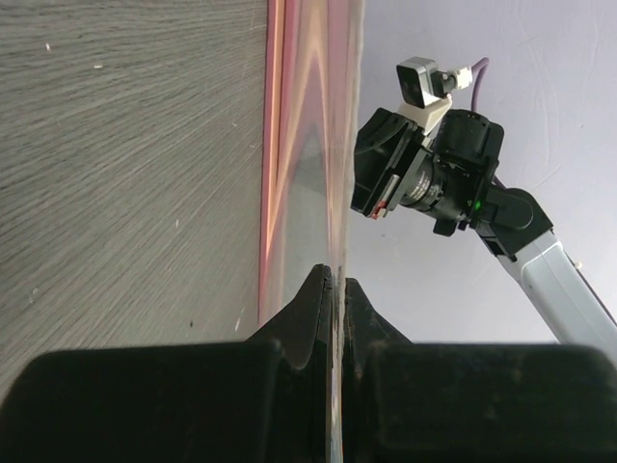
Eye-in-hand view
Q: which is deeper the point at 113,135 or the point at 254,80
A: point at 254,80
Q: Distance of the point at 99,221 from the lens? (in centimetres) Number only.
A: 15.7
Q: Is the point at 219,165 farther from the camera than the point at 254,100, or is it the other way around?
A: point at 254,100
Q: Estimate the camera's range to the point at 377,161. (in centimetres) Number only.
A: 39.5
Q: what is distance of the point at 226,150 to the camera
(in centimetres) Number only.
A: 27.6
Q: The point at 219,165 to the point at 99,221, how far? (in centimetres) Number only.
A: 12.0
